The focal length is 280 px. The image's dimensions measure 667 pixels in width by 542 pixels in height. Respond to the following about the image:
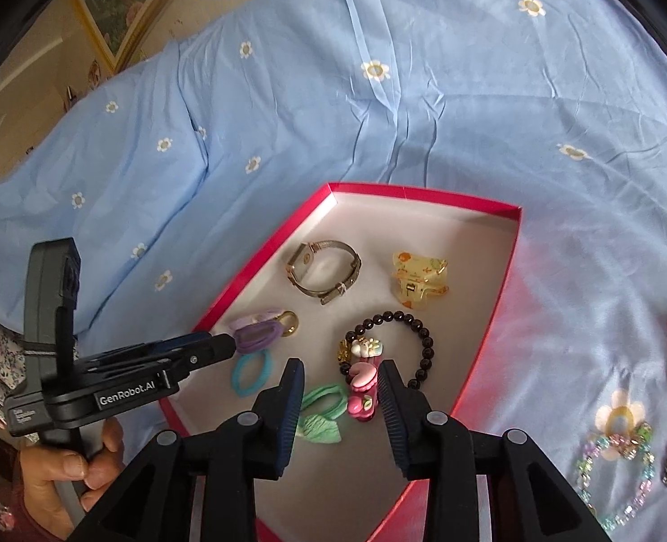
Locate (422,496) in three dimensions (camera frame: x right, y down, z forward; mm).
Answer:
(46, 115, 101)

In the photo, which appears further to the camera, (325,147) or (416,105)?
(325,147)

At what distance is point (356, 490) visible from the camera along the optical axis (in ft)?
0.39

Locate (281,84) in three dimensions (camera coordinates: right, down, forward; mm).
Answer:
(-108, -390, 472)

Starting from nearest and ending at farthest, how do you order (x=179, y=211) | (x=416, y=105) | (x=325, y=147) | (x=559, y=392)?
1. (x=559, y=392)
2. (x=416, y=105)
3. (x=325, y=147)
4. (x=179, y=211)

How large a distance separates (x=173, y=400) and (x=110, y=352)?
75 millimetres

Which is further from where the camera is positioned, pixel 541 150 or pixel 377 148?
pixel 377 148

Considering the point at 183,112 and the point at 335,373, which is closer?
the point at 335,373

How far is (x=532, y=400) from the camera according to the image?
4.43 inches

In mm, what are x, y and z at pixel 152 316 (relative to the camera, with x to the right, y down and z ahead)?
(-286, 65, 363)

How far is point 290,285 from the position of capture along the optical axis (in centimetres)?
25.5

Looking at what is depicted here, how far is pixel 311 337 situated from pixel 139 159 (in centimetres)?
76.9

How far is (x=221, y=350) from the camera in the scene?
0.18m

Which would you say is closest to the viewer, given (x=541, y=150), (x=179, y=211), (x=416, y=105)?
(x=541, y=150)

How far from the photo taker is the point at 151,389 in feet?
0.36

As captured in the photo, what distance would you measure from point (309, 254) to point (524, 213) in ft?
0.68

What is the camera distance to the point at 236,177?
22.42 inches

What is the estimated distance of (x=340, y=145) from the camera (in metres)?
0.44

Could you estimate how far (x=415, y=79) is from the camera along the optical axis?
1.169 feet

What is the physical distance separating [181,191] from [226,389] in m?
0.63

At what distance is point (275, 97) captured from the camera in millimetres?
494

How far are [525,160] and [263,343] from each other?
333 mm

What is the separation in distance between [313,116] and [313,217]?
0.29 meters
